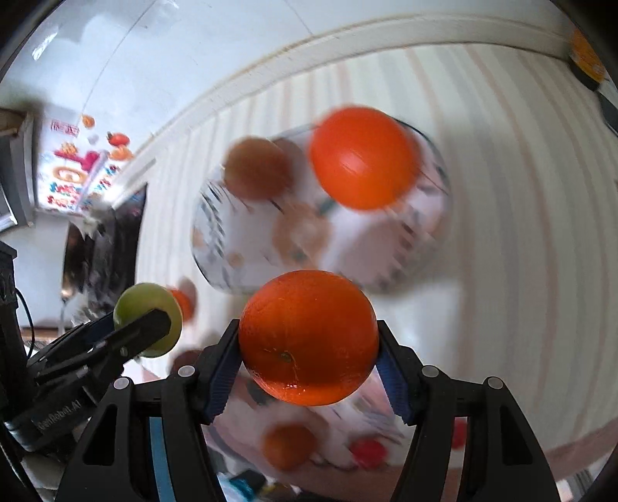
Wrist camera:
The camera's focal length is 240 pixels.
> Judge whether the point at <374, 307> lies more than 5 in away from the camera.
yes
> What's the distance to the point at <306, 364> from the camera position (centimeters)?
7.9 cm
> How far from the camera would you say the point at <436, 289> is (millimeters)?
173 mm
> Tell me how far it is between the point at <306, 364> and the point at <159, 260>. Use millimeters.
391 mm
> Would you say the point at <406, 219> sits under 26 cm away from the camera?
yes
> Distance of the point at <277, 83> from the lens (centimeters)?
28.5 cm
